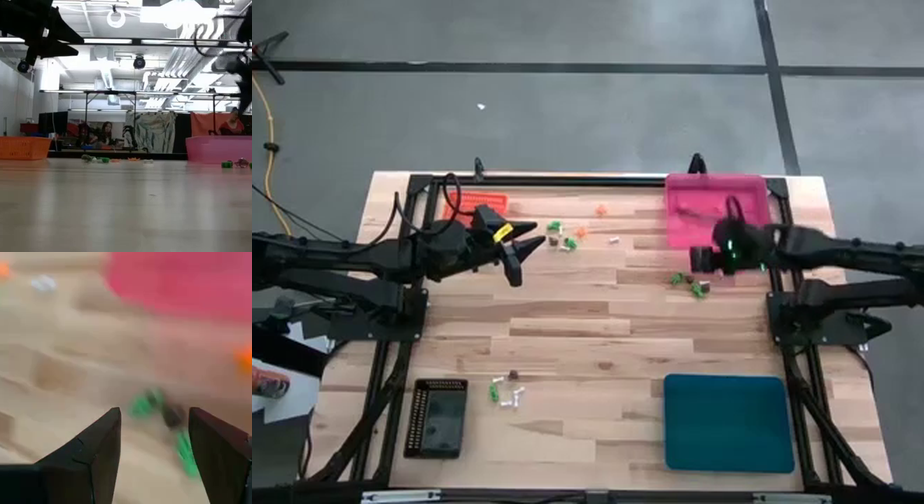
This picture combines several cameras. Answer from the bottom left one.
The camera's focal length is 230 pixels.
The distance from the fingertips to the green trinkets seen at x=149, y=404 is 9 cm.
